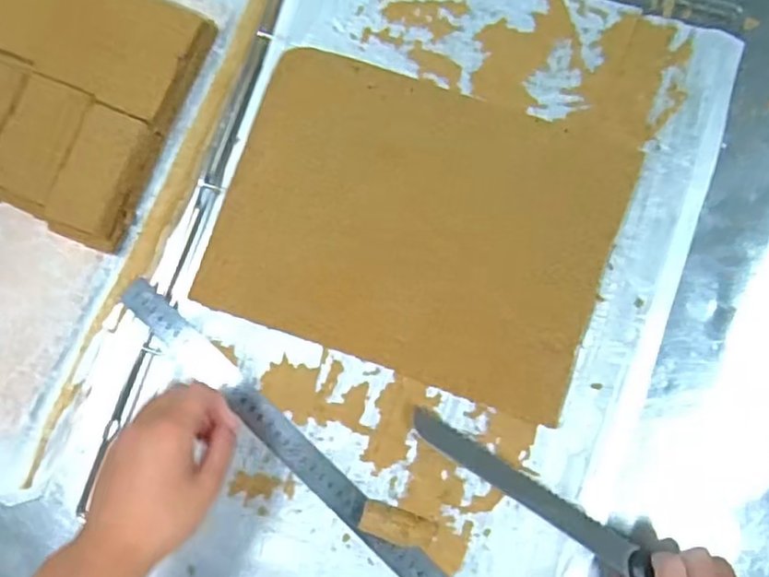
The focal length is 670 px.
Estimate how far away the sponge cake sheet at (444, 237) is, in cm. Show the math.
Endpoints: (235, 170), (596, 301)
Actual size ≈ 31.6 cm
Size in the image = sqrt((596 - 235)^2 + (301 - 170)^2) = 384 px
Distance from the camera = focal length * actual size / size in the image = 670 * 31.6 / 384 = 55.1 cm
